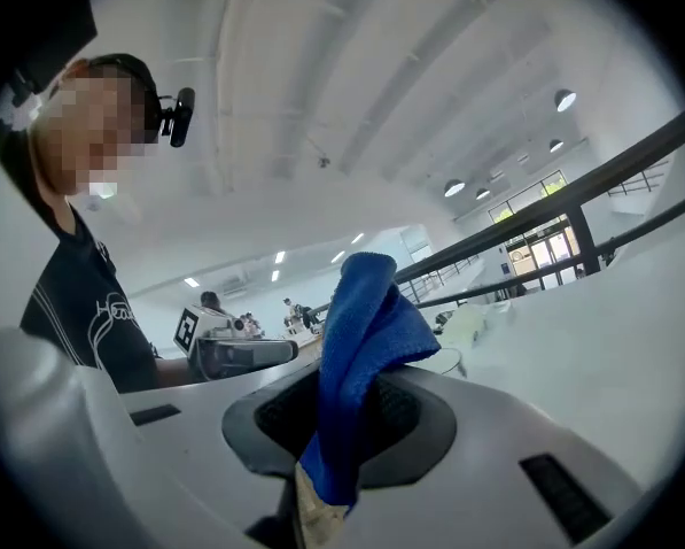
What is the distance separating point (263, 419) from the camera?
0.056 meters

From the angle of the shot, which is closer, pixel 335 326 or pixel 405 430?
pixel 405 430

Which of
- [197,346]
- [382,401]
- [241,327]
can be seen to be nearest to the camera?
[382,401]

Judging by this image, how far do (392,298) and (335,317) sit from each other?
0.037 meters

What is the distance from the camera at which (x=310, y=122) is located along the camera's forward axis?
7.544ft

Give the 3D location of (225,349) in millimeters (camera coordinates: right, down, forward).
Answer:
(-145, 92, 181)

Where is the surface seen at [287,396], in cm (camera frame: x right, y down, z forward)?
(-2.6, 5.7, 6.9)

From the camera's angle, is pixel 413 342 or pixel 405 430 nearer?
pixel 405 430

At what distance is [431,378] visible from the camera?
2.75 inches

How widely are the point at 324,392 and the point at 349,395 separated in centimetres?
1.4

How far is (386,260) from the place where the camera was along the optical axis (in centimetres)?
10.8

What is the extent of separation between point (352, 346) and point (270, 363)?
6.39 inches

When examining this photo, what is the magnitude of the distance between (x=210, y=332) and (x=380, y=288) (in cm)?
24.3

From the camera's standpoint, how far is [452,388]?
0.195 feet

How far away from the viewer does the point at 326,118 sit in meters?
2.331

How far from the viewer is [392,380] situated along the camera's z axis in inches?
2.85

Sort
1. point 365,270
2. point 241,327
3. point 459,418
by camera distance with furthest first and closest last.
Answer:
point 241,327, point 365,270, point 459,418

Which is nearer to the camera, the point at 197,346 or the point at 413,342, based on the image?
the point at 413,342

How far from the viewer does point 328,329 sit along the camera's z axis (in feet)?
0.311

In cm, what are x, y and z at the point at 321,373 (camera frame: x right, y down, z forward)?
(-1.1, 5.3, 8.5)

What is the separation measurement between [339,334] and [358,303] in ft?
0.067

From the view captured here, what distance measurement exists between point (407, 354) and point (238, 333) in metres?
0.259

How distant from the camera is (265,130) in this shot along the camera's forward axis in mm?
2131
